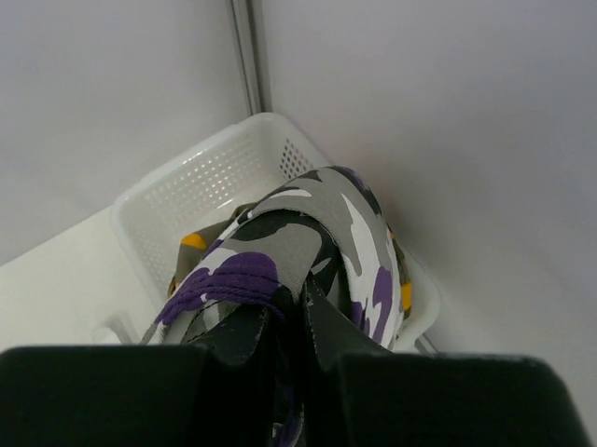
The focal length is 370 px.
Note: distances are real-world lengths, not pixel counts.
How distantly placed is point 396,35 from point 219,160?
0.301 metres

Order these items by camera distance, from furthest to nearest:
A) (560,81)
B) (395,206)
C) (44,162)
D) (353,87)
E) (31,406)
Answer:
(44,162) > (395,206) > (353,87) > (560,81) > (31,406)

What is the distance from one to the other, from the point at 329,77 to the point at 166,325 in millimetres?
330

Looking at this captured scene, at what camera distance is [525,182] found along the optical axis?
24.2 centimetres

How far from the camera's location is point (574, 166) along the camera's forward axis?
8.22 inches

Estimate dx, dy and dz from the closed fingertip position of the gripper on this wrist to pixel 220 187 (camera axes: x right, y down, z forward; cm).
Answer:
(-10.9, -7.7, 38.1)

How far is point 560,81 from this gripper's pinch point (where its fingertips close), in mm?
177

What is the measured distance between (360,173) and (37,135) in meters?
0.364

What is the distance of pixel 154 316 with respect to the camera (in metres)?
0.498

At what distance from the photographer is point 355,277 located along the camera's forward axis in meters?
0.133

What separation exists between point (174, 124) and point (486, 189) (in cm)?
40.8

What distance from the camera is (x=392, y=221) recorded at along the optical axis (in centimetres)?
41.9

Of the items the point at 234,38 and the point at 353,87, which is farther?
the point at 234,38

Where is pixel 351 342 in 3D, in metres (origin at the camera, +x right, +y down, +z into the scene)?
(0.011, 0.025, 0.078)

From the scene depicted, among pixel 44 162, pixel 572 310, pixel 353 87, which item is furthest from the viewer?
pixel 44 162

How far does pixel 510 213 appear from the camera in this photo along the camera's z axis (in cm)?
26.7

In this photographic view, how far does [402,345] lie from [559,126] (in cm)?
26.3

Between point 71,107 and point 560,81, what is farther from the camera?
point 71,107

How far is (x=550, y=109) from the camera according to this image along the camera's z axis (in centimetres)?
20.2

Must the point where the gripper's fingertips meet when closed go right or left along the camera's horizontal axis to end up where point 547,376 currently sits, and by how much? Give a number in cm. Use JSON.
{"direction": "right", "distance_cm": 2.7}

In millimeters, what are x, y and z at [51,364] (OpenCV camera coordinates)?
(-23, 13, 33)

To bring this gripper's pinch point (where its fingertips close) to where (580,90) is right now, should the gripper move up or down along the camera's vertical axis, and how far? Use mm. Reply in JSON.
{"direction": "up", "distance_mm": 90}

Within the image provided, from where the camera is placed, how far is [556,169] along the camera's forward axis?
21.8cm

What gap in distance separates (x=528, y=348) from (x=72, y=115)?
0.529 meters

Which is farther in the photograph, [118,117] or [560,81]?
[118,117]

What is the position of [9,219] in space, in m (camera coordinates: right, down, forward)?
(-0.374, -0.009, 0.468)

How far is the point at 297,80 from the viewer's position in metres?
0.434
